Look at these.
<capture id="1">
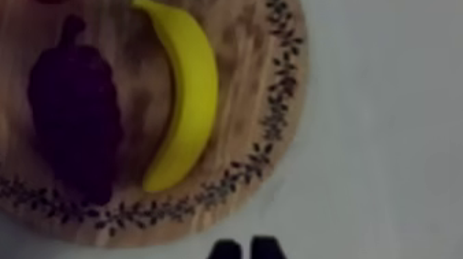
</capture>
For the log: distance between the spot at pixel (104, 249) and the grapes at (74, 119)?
about 0.107 m

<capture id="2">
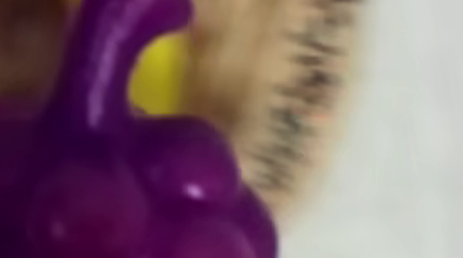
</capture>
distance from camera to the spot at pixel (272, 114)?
about 0.263 m

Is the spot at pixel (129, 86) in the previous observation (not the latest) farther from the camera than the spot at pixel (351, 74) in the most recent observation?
yep

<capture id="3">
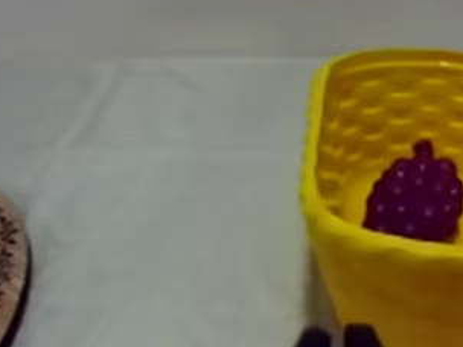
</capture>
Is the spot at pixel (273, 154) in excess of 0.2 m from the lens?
yep

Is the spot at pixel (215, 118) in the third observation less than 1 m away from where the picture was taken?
yep

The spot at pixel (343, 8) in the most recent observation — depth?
about 0.603 m

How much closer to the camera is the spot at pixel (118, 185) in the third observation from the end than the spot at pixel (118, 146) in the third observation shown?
0.133 m

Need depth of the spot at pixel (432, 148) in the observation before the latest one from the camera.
about 0.310 m

